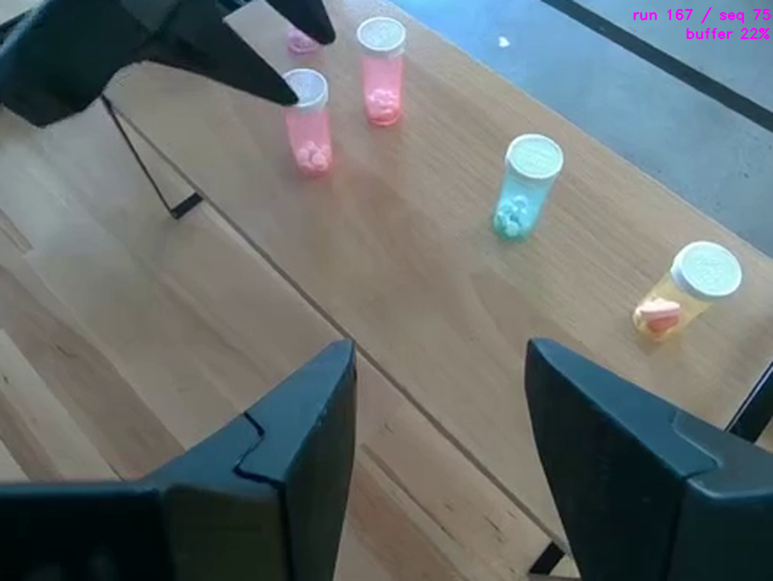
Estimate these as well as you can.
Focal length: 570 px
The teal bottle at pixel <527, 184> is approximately 2.3 centimeters in width.
